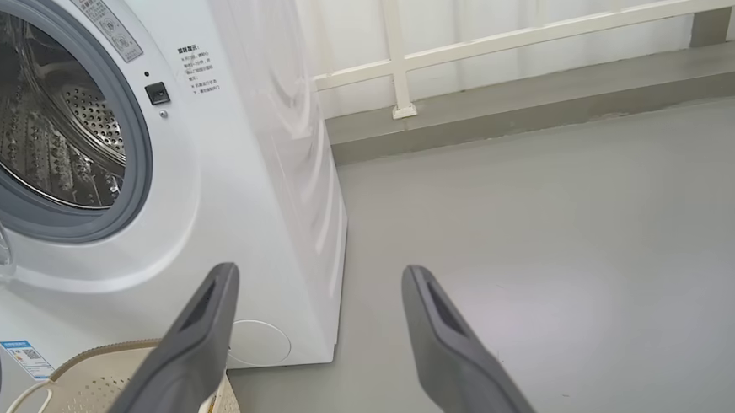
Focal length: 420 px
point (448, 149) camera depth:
47.6 inches
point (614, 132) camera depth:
43.5 inches
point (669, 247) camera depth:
28.8 inches
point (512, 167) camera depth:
41.5 inches
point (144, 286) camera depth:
21.3 inches
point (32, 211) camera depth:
20.4 inches
